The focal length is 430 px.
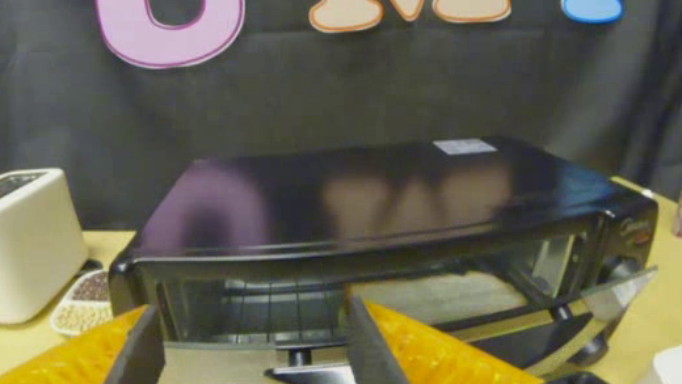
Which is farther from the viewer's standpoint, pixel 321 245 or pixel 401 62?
pixel 401 62

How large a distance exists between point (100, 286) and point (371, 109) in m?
0.507

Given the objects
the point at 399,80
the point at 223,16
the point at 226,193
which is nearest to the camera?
the point at 226,193

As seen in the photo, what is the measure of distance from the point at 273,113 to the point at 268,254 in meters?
0.516

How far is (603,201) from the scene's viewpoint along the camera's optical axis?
23.8 cm

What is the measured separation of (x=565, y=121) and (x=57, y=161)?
0.970 meters

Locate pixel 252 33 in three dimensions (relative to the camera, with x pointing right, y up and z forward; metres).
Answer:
(-0.134, 0.285, 0.622)

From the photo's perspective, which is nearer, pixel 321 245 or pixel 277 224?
pixel 321 245

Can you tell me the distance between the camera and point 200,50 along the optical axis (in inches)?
24.51

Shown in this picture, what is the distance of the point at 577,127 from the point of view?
0.753 metres

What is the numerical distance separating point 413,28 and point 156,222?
22.53 inches

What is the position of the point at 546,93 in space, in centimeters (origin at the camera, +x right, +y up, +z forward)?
(39.1, 19.4, 72.1)

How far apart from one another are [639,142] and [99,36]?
1.110 meters

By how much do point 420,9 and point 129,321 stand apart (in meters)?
0.675

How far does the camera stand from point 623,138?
2.537ft

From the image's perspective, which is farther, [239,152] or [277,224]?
[239,152]

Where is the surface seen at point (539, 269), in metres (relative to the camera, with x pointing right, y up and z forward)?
(0.148, -0.068, 0.291)

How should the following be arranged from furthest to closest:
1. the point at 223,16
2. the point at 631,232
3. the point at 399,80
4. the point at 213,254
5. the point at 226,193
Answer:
the point at 399,80 → the point at 223,16 → the point at 226,193 → the point at 631,232 → the point at 213,254

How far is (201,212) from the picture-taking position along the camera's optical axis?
25.5 centimetres

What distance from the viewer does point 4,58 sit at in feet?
1.904

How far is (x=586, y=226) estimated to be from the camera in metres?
0.225

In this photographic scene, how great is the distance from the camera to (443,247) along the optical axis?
210 mm

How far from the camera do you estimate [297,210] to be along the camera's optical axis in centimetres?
25.8
